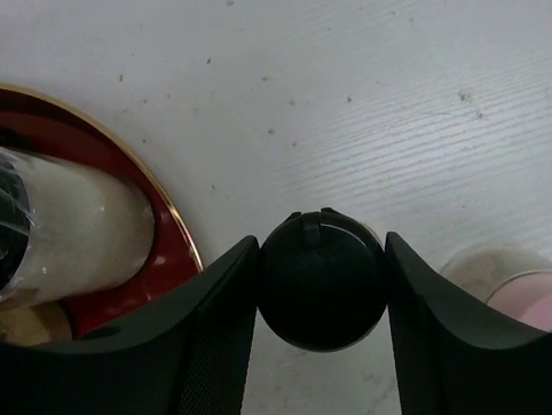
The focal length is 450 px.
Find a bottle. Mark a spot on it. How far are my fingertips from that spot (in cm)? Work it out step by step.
Where the fingertips would meet: pixel (322, 245), depth ≈ 14.9 cm
Bottle: pixel (58, 228), depth ≈ 16.8 cm
Forward = object depth - fingertip depth = 16.8 - 14.9 = 1.9 cm
Right of the fingertips ≈ -10.0 cm
Down from the fingertips ≈ -0.3 cm
Distance = sqrt(forward^2 + right^2 + down^2) = sqrt(1.9^2 + (-10.0)^2 + (-0.3)^2) = 10.2 cm
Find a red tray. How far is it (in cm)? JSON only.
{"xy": [56, 130], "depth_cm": 25.0}
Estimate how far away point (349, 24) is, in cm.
24.8
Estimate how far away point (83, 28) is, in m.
0.263
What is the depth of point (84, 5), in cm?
26.4
